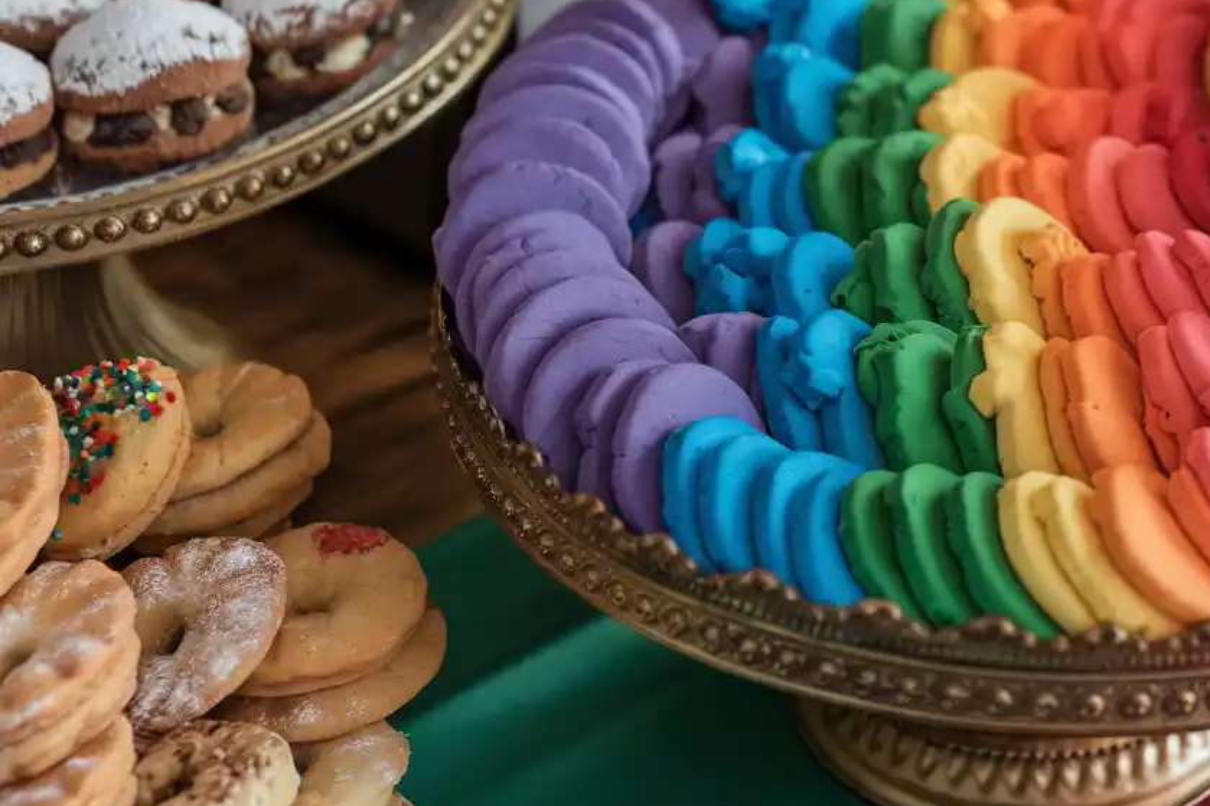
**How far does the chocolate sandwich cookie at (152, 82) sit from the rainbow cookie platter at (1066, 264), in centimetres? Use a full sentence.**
The straight-line distance between the rainbow cookie platter at (1066, 264) and the chocolate sandwich cookie at (152, 82) is 25.2 cm.

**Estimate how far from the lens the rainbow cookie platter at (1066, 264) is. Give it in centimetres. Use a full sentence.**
The depth of the rainbow cookie platter at (1066, 264) is 79.4 cm.

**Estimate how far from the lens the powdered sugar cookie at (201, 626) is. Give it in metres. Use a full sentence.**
The depth of the powdered sugar cookie at (201, 626) is 0.749 m.

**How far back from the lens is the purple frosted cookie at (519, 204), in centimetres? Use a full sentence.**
The estimated depth of the purple frosted cookie at (519, 204) from the camera is 81.3 cm.

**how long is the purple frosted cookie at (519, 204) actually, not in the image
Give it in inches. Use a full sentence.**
At its longest, the purple frosted cookie at (519, 204) measures roughly 1.9 in.

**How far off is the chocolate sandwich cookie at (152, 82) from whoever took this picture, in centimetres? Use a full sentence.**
From the lens, the chocolate sandwich cookie at (152, 82) is about 83.1 cm away.

